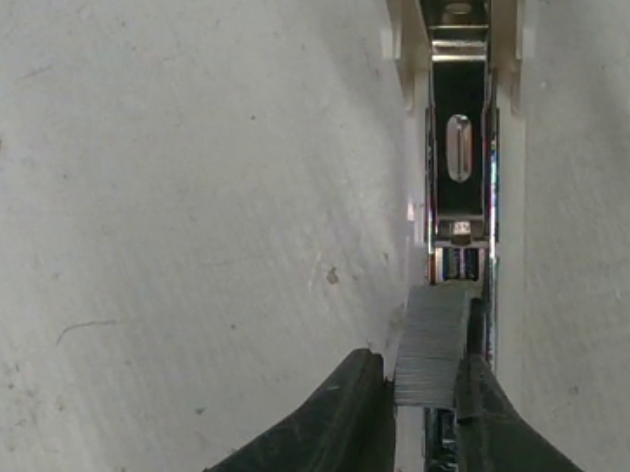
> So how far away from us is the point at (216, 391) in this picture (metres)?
0.207
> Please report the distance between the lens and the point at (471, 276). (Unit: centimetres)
16.0
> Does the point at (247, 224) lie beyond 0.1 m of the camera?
yes
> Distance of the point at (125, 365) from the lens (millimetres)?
213
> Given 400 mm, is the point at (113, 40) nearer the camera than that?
yes
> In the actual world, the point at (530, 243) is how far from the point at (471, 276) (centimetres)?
3.5
